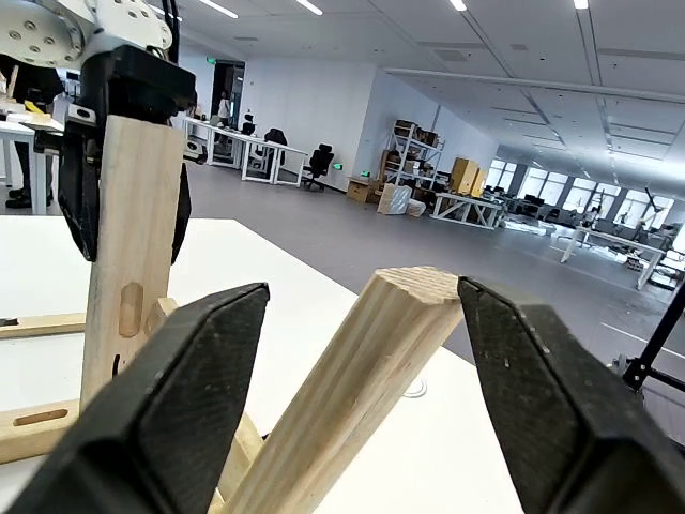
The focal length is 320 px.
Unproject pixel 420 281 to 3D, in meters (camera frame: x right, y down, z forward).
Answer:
(0.023, 0.003, 0.111)

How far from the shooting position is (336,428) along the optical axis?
11.5cm

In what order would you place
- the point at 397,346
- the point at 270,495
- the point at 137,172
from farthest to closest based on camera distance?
the point at 137,172, the point at 270,495, the point at 397,346

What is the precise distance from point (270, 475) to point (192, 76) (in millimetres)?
225

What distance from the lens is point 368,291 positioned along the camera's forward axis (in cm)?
10.5

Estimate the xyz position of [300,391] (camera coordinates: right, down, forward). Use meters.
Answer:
(-0.021, 0.045, 0.124)

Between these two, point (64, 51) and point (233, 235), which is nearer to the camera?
point (64, 51)

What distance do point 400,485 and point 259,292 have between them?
24.4 centimetres

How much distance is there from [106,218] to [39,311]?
29.4 cm

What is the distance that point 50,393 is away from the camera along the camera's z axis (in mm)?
273

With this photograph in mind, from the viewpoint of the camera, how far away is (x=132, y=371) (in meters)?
0.056

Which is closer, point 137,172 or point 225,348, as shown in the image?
point 225,348

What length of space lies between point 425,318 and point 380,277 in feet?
0.060

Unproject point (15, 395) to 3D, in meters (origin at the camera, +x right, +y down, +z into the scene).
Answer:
(-0.278, 0.100, 0.261)

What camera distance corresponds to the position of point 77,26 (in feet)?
0.703

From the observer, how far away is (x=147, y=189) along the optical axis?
0.610 ft

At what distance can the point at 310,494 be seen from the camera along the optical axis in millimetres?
130

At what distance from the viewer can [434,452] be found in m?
0.300

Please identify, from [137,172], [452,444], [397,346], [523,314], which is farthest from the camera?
[452,444]

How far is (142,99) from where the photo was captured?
7.62 inches

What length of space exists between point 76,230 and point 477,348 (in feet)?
0.742

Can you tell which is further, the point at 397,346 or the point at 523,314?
the point at 397,346

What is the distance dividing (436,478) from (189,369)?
285mm
